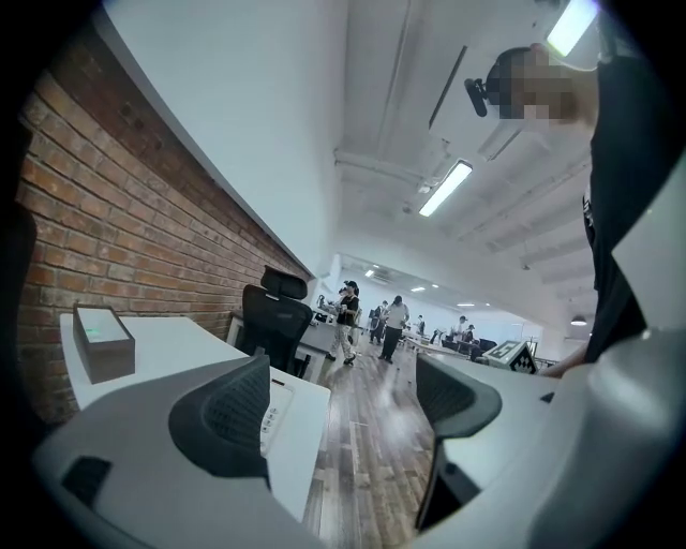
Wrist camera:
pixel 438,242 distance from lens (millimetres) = 3469
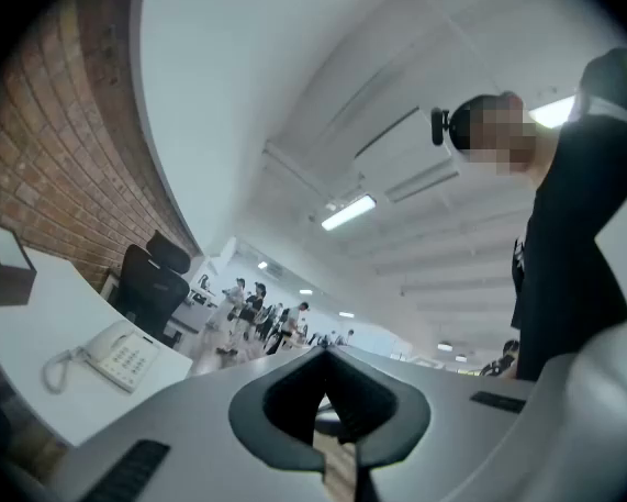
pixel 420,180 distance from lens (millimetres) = 1616
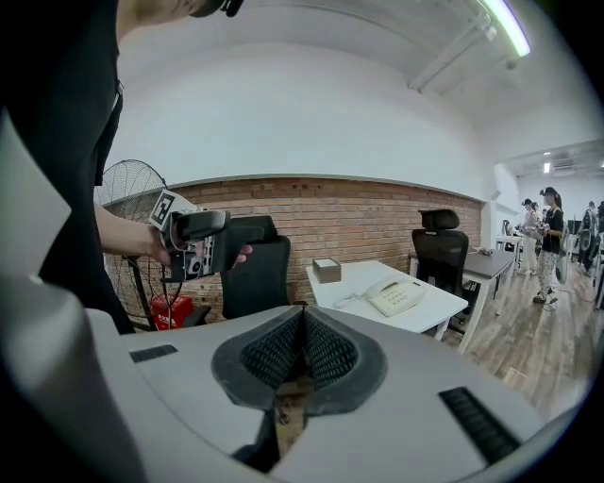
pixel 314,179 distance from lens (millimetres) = 1098
